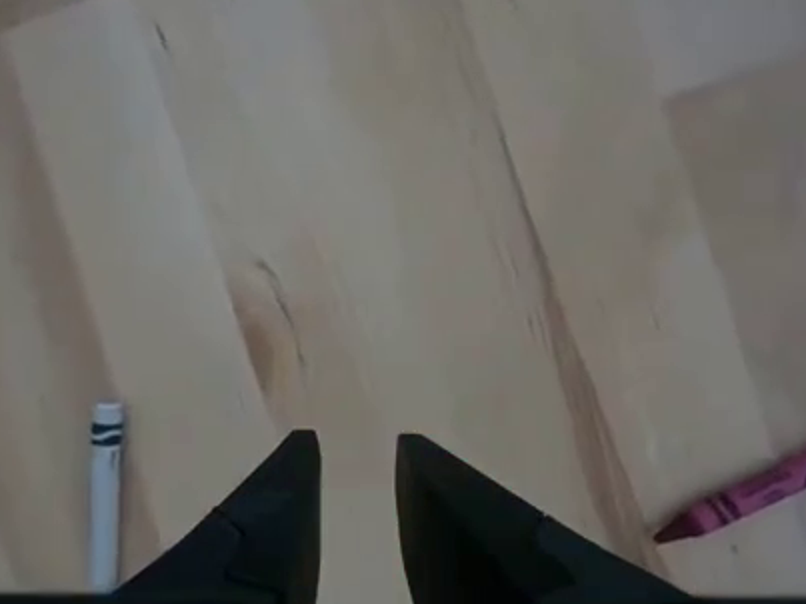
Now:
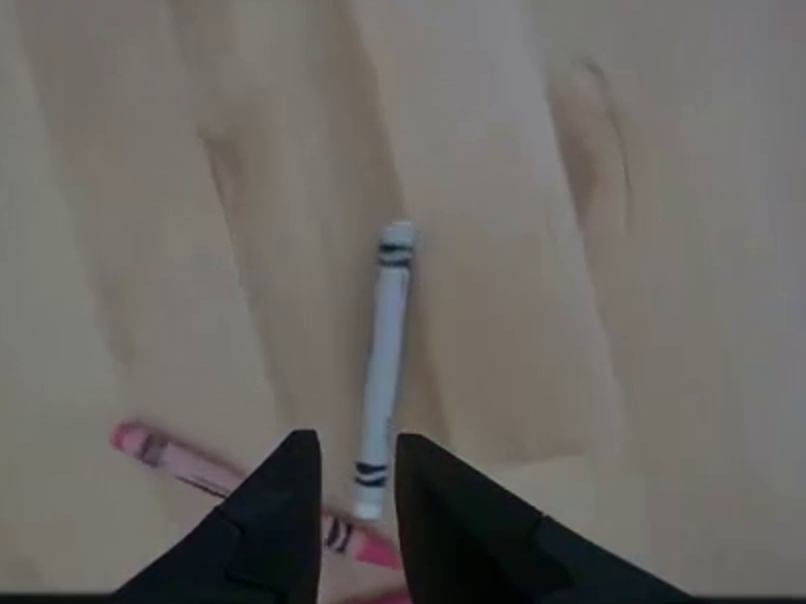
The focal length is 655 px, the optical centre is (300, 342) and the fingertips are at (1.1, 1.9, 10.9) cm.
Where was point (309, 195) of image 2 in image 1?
[28, 379]
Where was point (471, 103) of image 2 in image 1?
[164, 295]
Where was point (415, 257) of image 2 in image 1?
[125, 430]
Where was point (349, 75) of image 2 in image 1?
[59, 274]
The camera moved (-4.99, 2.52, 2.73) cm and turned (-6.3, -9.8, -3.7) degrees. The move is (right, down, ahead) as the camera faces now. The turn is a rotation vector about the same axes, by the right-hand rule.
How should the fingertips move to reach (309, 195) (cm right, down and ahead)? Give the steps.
Same point in image 1: (28, 379)
Lens distortion: small
Without the rotation = (28, 379) rotated by (6.3, 9.8, 3.7) degrees = (152, 294)
Disparity in x = 152 - 309 = -157 px
Pixels from centre = 152 - 300 = -148 px
Depth = (focal length * move right - pixels from centre * move ahead) / disparity = (655 * (-4.99) - (-148) * 2.73) / (-157) = (-3268.45 - (-404.04)) / (-157) = -2864.41 / (-157) = 18.2 cm
Right of the camera = (x - centre x) * depth / focal length = (309 - 300) * 18.2 / 655 = 0.3 cm
Down from the camera = (y - centre y) * depth / focal length = (195 - 342) * 18.2 / 655 = -4.1 cm
Offset = (right, down, depth) - fingertips = (0.3, -4.1, 18.2) - (1.1, 1.9, 10.9) = (-0.8, -6.0, 7.3) cm
Between the fingers? no
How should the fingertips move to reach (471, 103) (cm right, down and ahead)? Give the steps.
Same point in image 1: (164, 295)
Lens distortion: small
Without the rotation = (164, 295) rotated by (6.3, 9.8, 3.7) degrees = (282, 218)
Disparity in x = 282 - 471 = -189 px
Pixels from centre = 282 - 300 = -18 px
Depth = (focal length * move right - pixels from centre * move ahead) / disparity = (655 * (-4.99) - (-18) * 2.73) / (-189) = (-3268.45 - (-49.14)) / (-189) = -3219.31 / (-189) = 17.0 cm
Right of the camera = (x - centre x) * depth / focal length = (471 - 300) * 17.0 / 655 = 4.4 cm
Down from the camera = (y - centre y) * depth / focal length = (103 - 342) * 17.0 / 655 = -6.2 cm
Offset = (right, down, depth) - fingertips = (4.4, -6.2, 17.0) - (1.1, 1.9, 10.9) = (3.3, -8.1, 6.1) cm
Between the fingers? no
